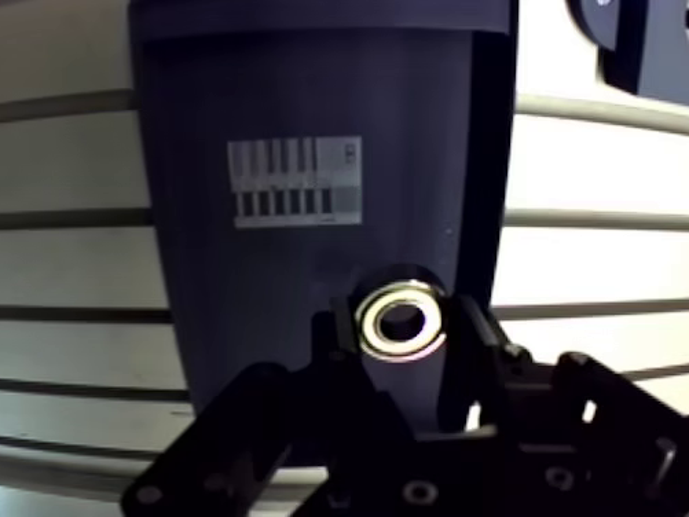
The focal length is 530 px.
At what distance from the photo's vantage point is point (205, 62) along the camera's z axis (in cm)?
17.5

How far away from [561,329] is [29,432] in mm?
309

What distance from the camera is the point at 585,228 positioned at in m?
0.229

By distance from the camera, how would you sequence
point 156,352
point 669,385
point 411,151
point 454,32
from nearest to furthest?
point 454,32 < point 411,151 < point 156,352 < point 669,385

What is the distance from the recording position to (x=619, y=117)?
0.207 meters

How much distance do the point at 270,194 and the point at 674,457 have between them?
0.163 meters

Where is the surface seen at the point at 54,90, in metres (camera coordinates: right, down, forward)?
(-0.113, -0.067, 0.178)

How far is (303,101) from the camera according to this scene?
185 mm

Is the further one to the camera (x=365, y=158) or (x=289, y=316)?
(x=289, y=316)

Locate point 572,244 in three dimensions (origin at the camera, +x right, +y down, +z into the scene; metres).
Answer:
(0.107, -0.007, 0.232)

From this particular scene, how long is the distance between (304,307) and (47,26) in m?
0.159

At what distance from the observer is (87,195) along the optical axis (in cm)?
20.1

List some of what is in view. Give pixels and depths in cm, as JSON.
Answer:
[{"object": "dark housing", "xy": [678, 51], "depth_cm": 16.5}, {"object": "white barcode label", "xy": [294, 180], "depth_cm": 19.9}, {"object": "shiny metal bearing", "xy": [403, 319], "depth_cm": 18.4}, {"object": "dark rectangular tray", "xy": [278, 98], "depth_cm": 18.4}]

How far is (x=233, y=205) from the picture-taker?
20.2 centimetres

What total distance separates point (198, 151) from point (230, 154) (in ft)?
0.040

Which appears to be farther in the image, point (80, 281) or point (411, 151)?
point (80, 281)

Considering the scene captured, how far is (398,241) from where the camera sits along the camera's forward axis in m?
0.216

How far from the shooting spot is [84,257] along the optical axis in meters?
0.215
